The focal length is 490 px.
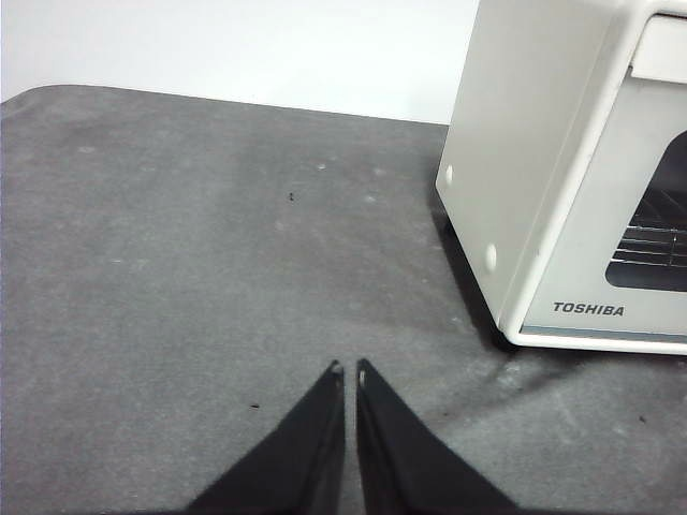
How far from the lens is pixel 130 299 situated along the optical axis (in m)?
0.311

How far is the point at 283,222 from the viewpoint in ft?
1.372

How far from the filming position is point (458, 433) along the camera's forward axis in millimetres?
254

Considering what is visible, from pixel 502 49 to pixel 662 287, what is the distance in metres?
0.169

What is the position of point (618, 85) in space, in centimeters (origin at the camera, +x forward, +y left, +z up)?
(20.2, -11.0, 7.1)

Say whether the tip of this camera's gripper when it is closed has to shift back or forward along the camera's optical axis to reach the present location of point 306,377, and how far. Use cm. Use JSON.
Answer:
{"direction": "forward", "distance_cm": 15.0}

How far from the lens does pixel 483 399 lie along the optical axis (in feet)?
0.905

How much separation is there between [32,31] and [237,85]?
260mm

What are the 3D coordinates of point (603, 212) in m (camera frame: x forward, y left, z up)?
(0.238, -0.122, 0.022)

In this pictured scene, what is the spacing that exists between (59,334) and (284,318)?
0.128 m

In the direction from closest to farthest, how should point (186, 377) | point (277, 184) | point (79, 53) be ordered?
point (186, 377) < point (277, 184) < point (79, 53)

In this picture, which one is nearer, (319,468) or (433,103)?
(319,468)

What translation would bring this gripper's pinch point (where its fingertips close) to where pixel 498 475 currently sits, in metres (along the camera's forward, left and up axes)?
(0.113, -0.070, -0.075)

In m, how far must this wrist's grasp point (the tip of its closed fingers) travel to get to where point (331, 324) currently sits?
0.192

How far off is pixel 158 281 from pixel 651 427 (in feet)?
1.027

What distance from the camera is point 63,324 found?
0.940 ft

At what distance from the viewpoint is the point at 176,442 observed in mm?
230

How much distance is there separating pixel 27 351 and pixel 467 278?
291 millimetres

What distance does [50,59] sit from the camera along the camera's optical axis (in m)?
0.638

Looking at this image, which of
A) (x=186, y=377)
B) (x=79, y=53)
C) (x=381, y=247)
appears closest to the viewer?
(x=186, y=377)

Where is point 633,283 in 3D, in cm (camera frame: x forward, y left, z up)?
(26.8, -15.4, -1.4)

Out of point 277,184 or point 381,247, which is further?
point 277,184

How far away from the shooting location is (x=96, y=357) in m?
0.268

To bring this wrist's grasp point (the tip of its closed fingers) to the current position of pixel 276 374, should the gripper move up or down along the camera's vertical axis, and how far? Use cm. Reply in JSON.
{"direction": "down", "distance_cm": 3.6}

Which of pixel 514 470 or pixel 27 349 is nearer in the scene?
pixel 514 470

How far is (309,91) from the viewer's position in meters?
0.680

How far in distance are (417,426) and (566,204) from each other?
0.602 ft
